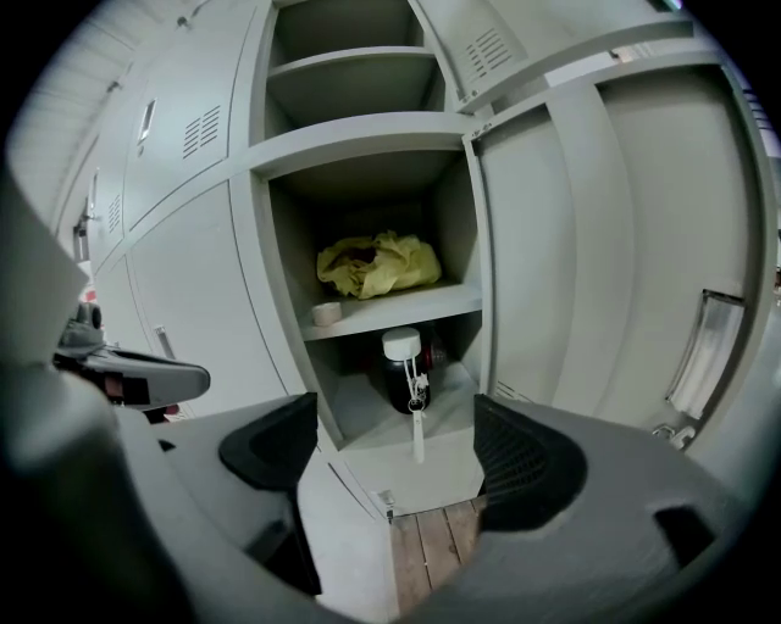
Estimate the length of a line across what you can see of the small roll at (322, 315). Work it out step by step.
Actual span ≈ 4.5 cm
Edges: (311, 317), (341, 312)
Span in the image = sqrt((341 - 311)^2 + (317 - 312)^2) = 30 px
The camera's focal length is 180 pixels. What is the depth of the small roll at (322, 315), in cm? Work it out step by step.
Depth = focal length * actual span / span in the image = 180 * 4.5 / 30 = 27.0 cm
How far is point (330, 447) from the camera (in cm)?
24.8
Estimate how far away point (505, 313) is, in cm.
20.3
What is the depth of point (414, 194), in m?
0.455
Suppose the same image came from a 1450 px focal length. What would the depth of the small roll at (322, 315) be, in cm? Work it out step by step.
Depth = focal length * actual span / span in the image = 1450 * 4.5 / 30 = 217.5 cm
